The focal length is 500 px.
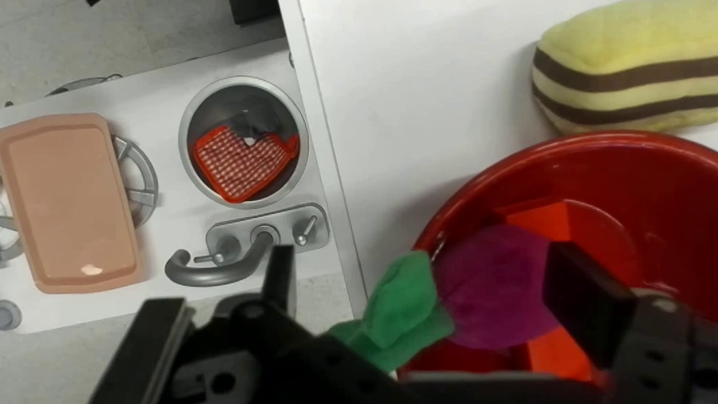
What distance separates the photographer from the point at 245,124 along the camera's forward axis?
62.7 centimetres

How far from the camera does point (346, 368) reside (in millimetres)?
90

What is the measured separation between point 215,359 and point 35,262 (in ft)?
2.120

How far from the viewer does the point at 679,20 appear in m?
0.182

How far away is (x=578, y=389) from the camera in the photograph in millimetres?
96

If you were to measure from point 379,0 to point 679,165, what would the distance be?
0.136 m

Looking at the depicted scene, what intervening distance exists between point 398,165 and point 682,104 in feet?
0.367

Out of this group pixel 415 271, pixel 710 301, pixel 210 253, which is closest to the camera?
pixel 415 271

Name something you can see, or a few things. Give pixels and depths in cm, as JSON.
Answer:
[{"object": "purple toy", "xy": [487, 288], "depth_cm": 18.4}, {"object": "grey faucet", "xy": [219, 268], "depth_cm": 49.4}, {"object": "glossy red bowl", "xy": [682, 205], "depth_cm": 20.4}, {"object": "round sink", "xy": [188, 143], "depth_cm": 61.6}, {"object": "pink tray", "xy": [67, 205], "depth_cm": 61.0}, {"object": "red checkered mitt", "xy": [242, 162], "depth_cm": 62.8}]

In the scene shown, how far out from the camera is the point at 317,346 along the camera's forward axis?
0.314ft

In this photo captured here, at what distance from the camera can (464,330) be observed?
189 mm

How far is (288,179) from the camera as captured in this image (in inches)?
24.61

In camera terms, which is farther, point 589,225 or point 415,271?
point 589,225

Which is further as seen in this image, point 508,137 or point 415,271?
point 508,137

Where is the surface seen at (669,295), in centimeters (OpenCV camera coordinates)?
(14.1, 4.3, 23.6)

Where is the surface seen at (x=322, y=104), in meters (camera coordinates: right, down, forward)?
(-0.017, -0.045, 0.233)

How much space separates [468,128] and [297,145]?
0.405 meters

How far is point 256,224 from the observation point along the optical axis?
0.620m
